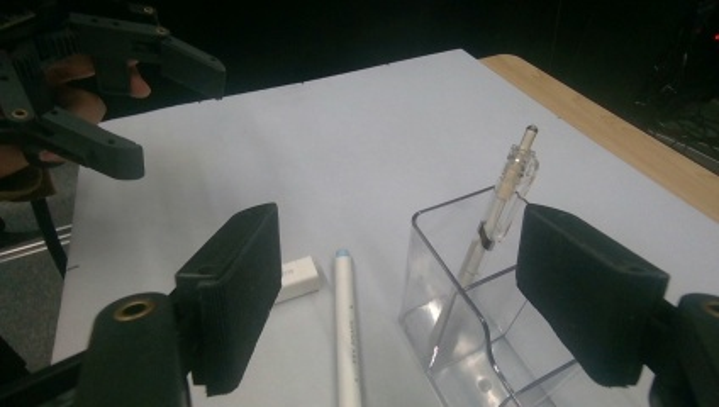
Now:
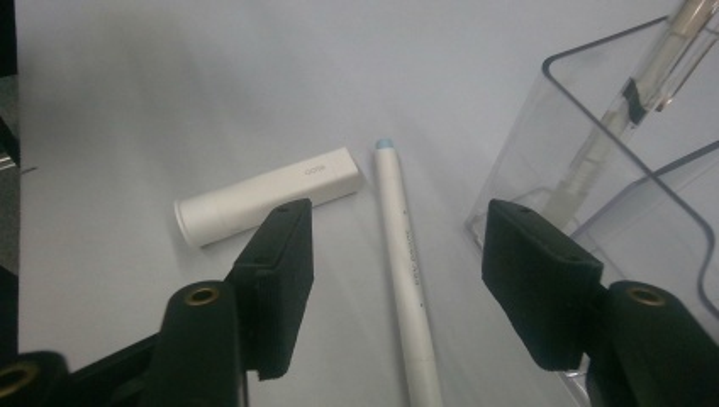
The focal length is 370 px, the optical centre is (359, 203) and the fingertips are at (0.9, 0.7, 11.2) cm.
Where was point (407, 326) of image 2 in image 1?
[343, 396]
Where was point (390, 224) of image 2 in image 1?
[339, 315]
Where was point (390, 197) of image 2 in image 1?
[342, 294]
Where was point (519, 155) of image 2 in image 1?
[417, 275]
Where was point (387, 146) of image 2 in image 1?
[344, 255]
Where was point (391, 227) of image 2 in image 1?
[339, 317]
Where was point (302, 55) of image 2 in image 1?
[289, 182]
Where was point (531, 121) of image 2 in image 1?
[414, 251]
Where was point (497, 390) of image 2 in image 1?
out of view
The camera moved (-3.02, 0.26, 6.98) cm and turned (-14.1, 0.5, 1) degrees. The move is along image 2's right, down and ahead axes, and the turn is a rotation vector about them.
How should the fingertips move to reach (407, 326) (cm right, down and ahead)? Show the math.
Match in image 1: (343, 396)
Lens distortion: small
With the camera's turn undone = (343, 396) rotated by (14.1, -0.5, -1) degrees = (344, 292)
Shift in x = 344 - 407 = -63 px
Pixels from centre = 344 - 359 = -15 px
Depth = (focal length * move right - pixels from centre * move ahead) / shift = (370 * (-3.02) - (-15) * 6.98) / (-63) = (-1117.4 - (-104.7)) / (-63) = -1012.7 / (-63) = 16.1 cm
Right of the camera = (x - centre x) * depth / focal length = (407 - 359) * 16.1 / 370 = 2.1 cm
Down from the camera = (y - centre y) * depth / focal length = (326 - 203) * 16.1 / 370 = 5.4 cm
Offset = (right, down, depth) - fingertips = (2.1, 5.4, 16.1) - (0.9, 0.7, 11.2) = (1.2, 4.7, 4.9) cm
Between the fingers? no
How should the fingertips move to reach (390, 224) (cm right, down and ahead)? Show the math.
Match in image 1: (339, 315)
Lens distortion: small
With the camera's turn undone = (339, 315) rotated by (14.1, -0.5, -1) degrees = (338, 221)
Shift in x = 338 - 390 = -52 px
Pixels from centre = 338 - 359 = -21 px
Depth = (focal length * move right - pixels from centre * move ahead) / shift = (370 * (-3.02) - (-21) * 6.98) / (-52) = (-1117.4 - (-146.58)) / (-52) = -970.82 / (-52) = 18.7 cm
Right of the camera = (x - centre x) * depth / focal length = (390 - 359) * 18.7 / 370 = 1.6 cm
Down from the camera = (y - centre y) * depth / focal length = (224 - 203) * 18.7 / 370 = 1.1 cm
Offset = (right, down, depth) - fingertips = (1.6, 1.1, 18.7) - (0.9, 0.7, 11.2) = (0.7, 0.4, 7.5) cm
Between the fingers? no
